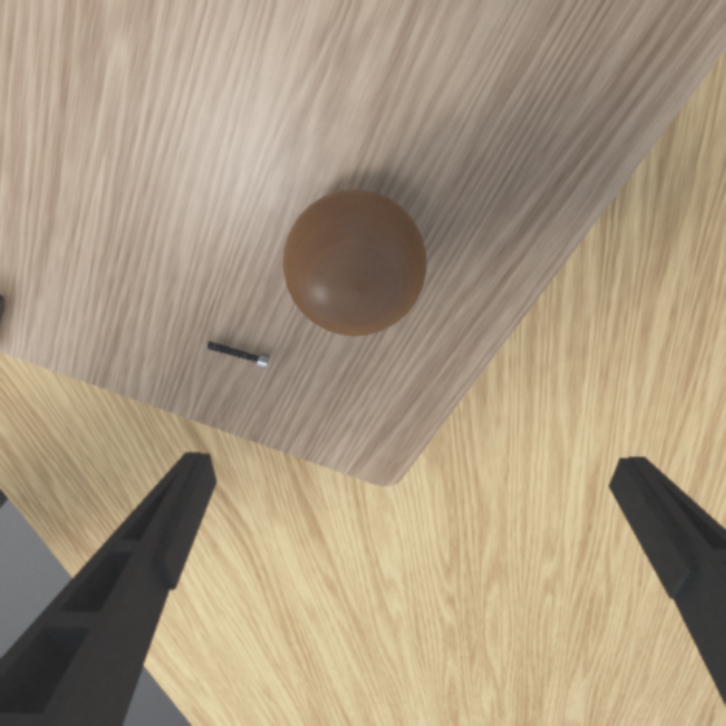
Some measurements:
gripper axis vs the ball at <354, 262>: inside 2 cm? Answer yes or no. no
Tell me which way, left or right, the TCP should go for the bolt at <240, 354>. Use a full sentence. To bring the tool in line with the bolt at <240, 354>, nudge it left.
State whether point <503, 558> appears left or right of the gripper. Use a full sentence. With the gripper as reference, point <503, 558> sits to the right.
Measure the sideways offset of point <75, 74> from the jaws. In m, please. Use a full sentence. Laterally, point <75, 74> lies away from the gripper tips by 0.127 m to the left.
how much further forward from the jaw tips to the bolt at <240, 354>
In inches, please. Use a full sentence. The forward offset of the bolt at <240, 354> from the gripper's fingertips along the gripper's pointing direction is 4.7 in.
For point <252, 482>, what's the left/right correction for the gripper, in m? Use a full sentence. The sideways correction needed to align the end effector with point <252, 482> is 0.086 m to the left.
